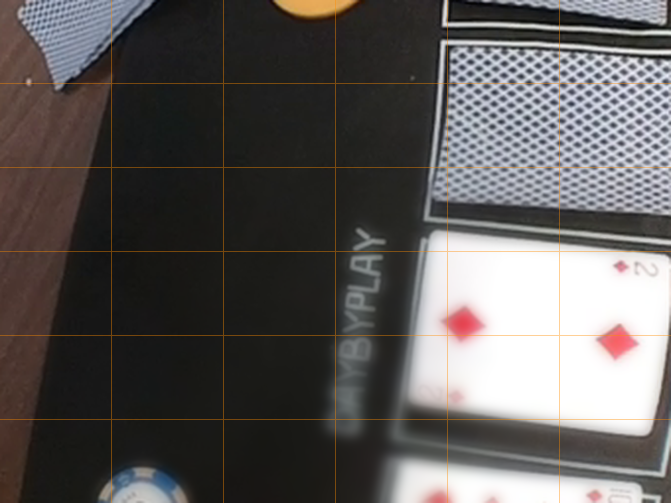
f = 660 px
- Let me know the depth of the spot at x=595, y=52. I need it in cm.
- 22.5 centimeters
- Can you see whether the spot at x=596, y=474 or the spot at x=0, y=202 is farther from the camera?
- the spot at x=0, y=202
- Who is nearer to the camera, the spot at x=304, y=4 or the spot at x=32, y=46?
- the spot at x=304, y=4
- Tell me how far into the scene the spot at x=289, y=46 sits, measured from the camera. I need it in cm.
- 26.1 centimeters
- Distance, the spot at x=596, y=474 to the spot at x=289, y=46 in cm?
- 19.8 centimeters
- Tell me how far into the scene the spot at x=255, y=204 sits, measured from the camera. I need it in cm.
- 25.2 centimeters
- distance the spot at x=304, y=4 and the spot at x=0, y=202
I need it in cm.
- 17.6 centimeters
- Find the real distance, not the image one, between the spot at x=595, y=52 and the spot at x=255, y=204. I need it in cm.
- 14.1 centimeters
